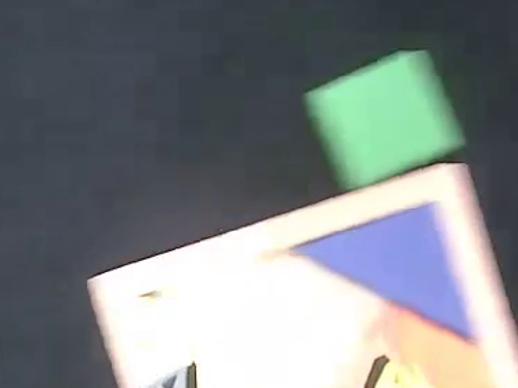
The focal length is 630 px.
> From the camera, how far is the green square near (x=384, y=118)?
around 21.2 cm
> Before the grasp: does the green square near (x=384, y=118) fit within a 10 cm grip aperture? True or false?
true
